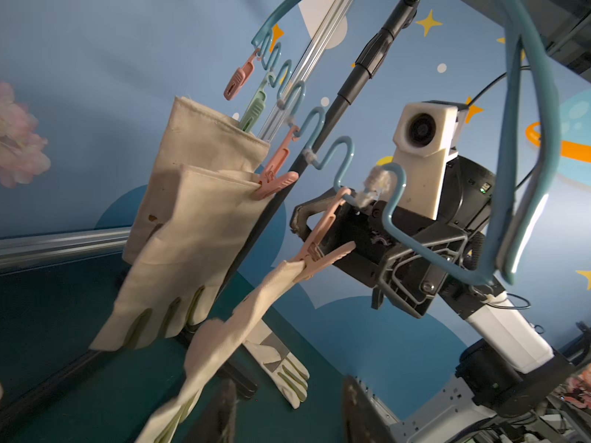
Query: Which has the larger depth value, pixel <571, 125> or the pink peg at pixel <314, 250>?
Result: pixel <571, 125>
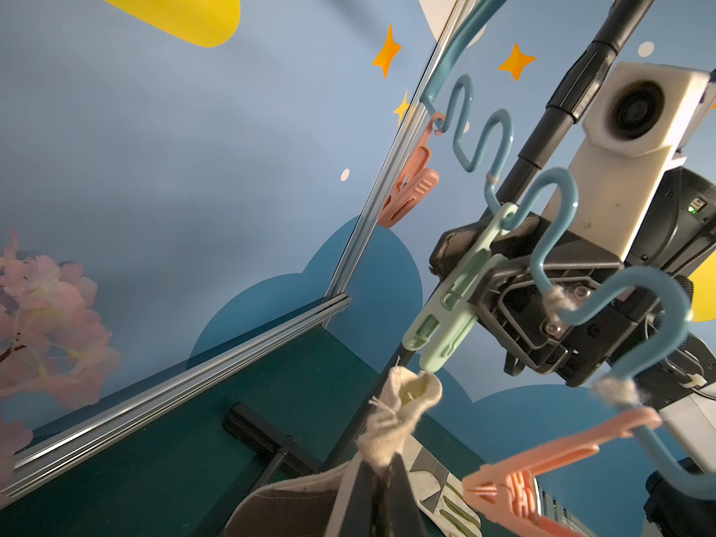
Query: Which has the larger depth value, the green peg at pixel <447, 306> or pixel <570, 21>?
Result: pixel <570, 21>
